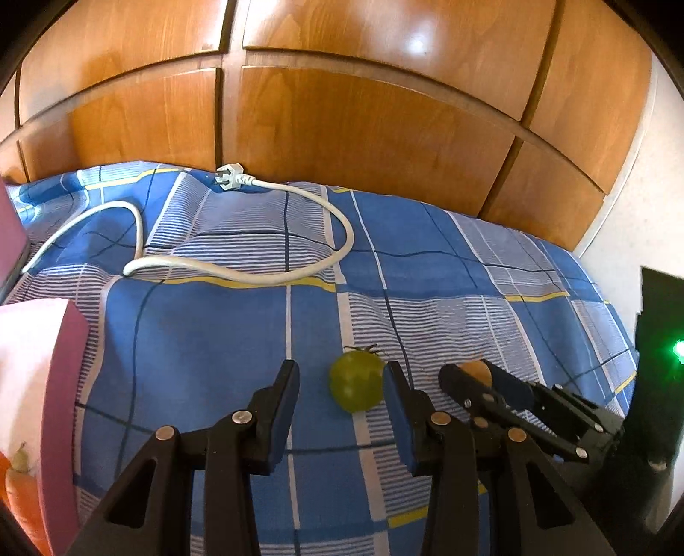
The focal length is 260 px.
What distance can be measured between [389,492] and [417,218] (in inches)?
10.05

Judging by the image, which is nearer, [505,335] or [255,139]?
[505,335]

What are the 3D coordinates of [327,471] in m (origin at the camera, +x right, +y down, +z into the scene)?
(-0.006, 0.087, 0.110)

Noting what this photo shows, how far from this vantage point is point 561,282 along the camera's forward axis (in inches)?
11.18

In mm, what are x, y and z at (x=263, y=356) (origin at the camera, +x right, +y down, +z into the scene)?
(-42, 33, 141)

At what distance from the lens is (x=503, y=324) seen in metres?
0.200

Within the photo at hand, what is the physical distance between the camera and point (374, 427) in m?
0.130

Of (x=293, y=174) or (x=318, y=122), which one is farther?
(x=293, y=174)

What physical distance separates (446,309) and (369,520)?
15.8 centimetres

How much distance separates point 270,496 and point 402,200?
308 millimetres

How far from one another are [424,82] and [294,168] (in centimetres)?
18.6

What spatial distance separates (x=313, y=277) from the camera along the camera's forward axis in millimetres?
183

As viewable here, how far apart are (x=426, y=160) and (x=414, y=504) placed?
345 millimetres

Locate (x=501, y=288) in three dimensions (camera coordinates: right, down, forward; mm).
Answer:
(167, -9, 233)

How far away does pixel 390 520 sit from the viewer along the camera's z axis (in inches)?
3.74

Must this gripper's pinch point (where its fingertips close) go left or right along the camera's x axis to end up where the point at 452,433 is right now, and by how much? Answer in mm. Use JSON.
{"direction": "right", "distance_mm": 35}

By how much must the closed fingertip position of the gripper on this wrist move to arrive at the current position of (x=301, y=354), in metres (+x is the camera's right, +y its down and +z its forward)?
(-0.022, -0.002, 0.017)

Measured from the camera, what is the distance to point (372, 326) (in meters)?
0.172

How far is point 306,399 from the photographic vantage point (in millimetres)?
132

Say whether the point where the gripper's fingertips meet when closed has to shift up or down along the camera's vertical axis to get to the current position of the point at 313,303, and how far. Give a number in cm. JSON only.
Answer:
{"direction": "up", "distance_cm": 3.1}

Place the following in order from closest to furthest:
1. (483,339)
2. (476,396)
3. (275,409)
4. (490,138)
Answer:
(275,409) → (476,396) → (483,339) → (490,138)

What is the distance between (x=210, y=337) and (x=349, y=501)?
0.383 ft

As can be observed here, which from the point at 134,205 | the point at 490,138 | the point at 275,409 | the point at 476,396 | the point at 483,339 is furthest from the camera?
the point at 490,138

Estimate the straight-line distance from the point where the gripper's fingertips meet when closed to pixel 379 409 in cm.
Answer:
3.7

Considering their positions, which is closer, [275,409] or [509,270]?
[275,409]

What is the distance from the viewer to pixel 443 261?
231mm

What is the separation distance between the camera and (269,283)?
0.553 feet
